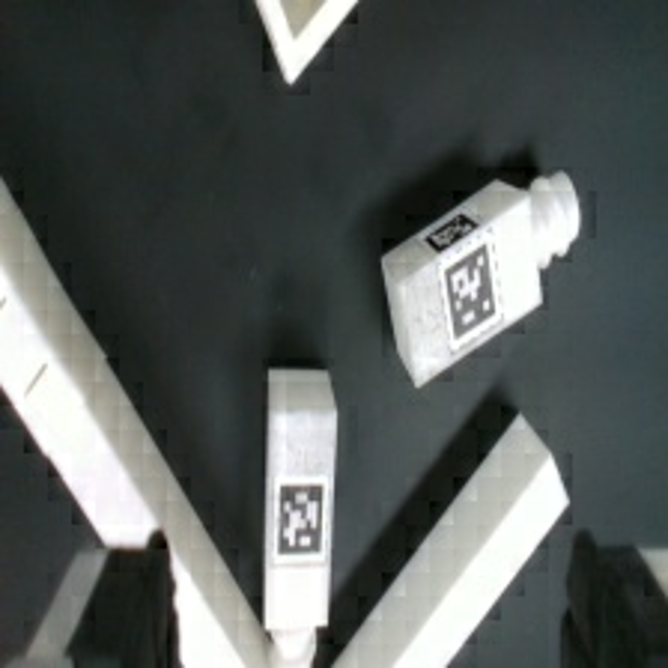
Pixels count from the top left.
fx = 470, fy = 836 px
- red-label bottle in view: N.
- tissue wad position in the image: Tissue wad not found.
